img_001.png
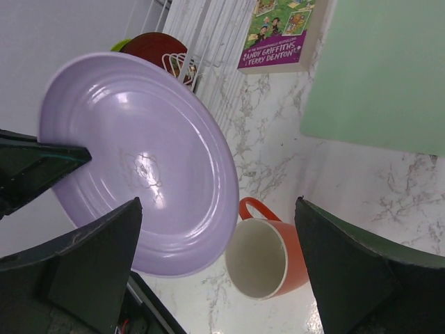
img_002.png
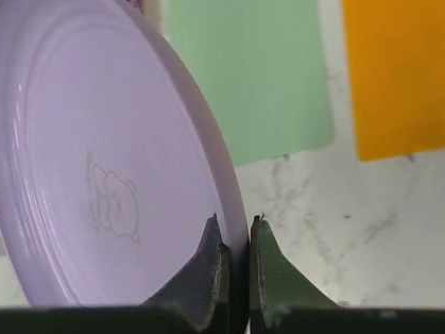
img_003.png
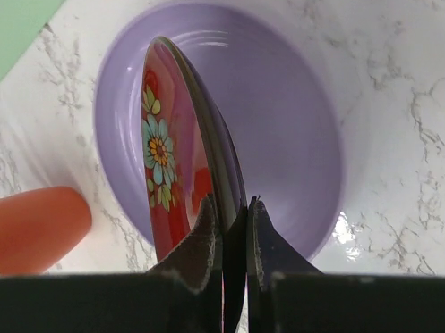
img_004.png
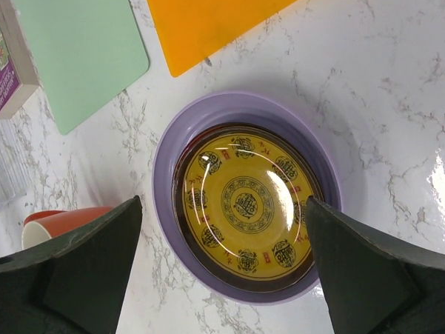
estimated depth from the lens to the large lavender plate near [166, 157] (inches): 12.2
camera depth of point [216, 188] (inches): 11.2
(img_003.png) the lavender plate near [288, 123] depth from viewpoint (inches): 8.7
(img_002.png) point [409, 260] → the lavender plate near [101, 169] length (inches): 11.0
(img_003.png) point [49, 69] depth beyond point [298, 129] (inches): 4.4
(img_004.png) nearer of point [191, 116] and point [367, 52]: point [367, 52]
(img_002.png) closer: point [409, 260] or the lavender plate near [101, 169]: lavender plate near [101, 169]
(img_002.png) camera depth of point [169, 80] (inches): 4.7
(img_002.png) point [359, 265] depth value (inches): 14.8
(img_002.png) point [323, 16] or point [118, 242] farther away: point [323, 16]
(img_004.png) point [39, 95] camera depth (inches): 18.3
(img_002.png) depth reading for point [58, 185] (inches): 9.0
